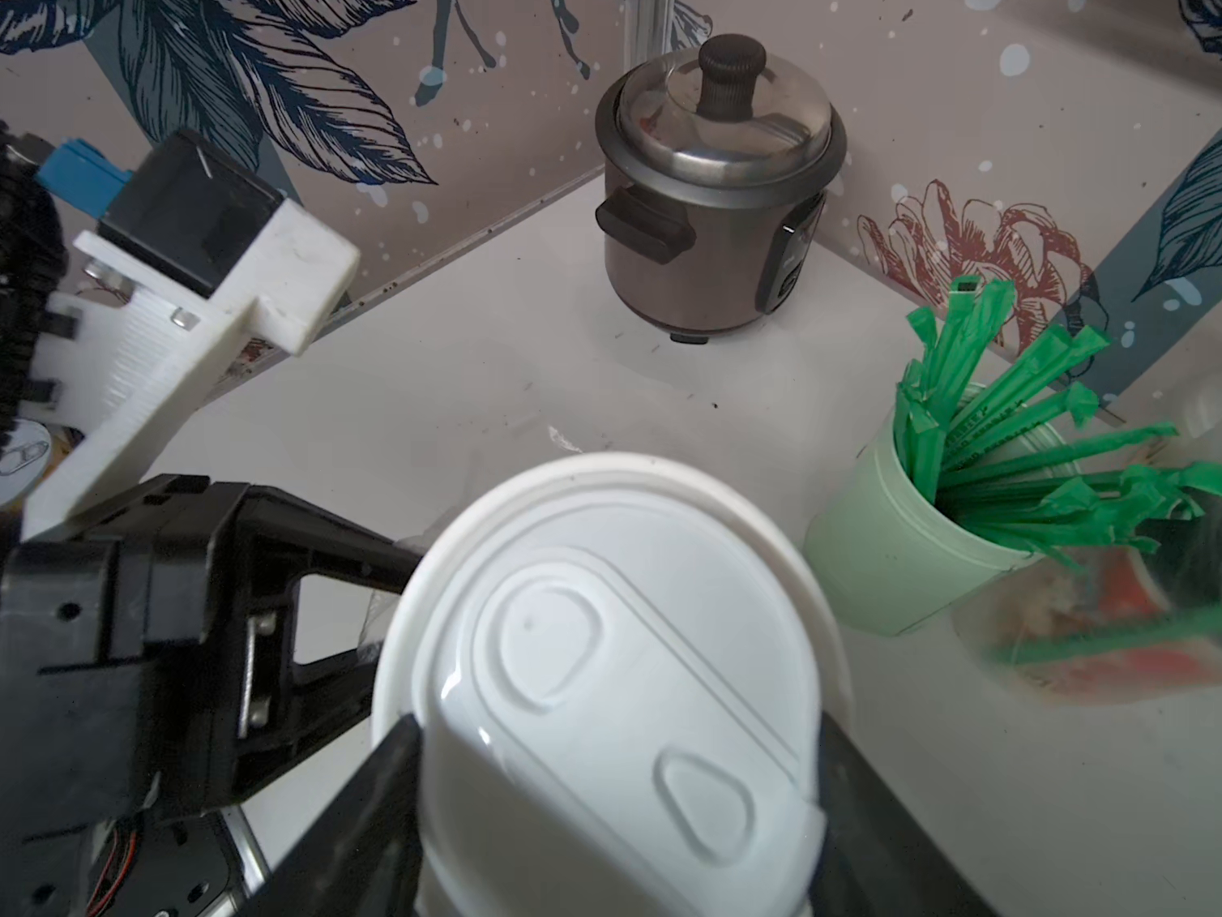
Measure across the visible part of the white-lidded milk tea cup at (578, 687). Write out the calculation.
Actual span ≈ 7.8 cm
Opposite edges: (376, 687), (825, 687)
Apparent span = 825 - 376 = 449 px
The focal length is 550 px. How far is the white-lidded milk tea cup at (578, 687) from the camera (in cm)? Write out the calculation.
Distance = focal length * actual span / apparent span = 550 * 7.8 / 449 = 9.6 cm
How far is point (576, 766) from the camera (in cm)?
8.9
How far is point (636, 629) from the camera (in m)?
0.095
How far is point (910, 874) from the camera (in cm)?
6.2
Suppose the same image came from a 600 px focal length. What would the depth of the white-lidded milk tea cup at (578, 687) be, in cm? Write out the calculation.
Distance = focal length * actual span / apparent span = 600 * 7.8 / 449 = 10.4 cm
